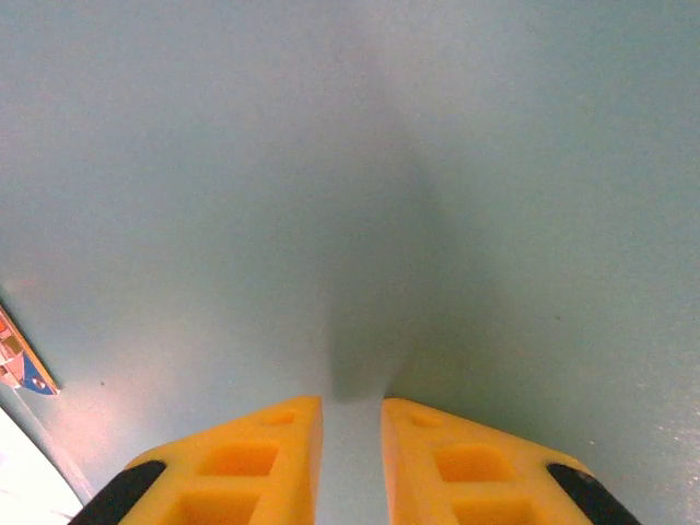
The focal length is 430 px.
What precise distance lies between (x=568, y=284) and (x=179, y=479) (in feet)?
0.20

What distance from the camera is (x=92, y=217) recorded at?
0.10 m

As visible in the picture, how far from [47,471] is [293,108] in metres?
0.26

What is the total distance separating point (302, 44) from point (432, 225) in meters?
0.03

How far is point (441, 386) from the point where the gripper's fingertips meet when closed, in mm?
24

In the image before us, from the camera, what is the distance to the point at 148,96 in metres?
0.08

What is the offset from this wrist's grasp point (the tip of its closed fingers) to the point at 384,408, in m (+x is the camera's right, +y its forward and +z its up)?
(0.006, -0.008, 0.005)

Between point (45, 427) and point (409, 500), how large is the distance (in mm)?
211

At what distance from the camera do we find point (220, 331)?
0.10 metres

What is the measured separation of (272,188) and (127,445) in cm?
14.4

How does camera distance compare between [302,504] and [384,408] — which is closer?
[302,504]

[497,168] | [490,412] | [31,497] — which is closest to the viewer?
[497,168]

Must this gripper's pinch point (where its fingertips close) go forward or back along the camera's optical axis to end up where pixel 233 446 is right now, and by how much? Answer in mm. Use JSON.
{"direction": "back", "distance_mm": 24}

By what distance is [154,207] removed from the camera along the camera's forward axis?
0.300ft

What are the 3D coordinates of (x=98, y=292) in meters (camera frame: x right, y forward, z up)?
(-0.069, 0.119, -0.008)

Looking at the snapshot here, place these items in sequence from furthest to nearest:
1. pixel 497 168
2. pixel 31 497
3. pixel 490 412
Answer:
pixel 31 497
pixel 490 412
pixel 497 168

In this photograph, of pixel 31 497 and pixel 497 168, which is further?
pixel 31 497

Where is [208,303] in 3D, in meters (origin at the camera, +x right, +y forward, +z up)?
(-0.032, 0.099, -0.009)

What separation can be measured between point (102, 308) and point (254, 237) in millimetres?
69

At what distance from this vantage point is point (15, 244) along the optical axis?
0.13m

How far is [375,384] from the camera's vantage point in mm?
88

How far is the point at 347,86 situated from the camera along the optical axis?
6.0 cm

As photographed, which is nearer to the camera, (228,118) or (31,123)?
(228,118)

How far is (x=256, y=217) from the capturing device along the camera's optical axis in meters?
0.08

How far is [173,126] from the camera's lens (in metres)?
0.08

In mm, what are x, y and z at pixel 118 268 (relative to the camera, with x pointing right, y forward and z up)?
(-58, 109, -2)

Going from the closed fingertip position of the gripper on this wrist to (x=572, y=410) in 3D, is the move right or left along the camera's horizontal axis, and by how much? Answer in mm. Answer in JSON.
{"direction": "right", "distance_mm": 35}
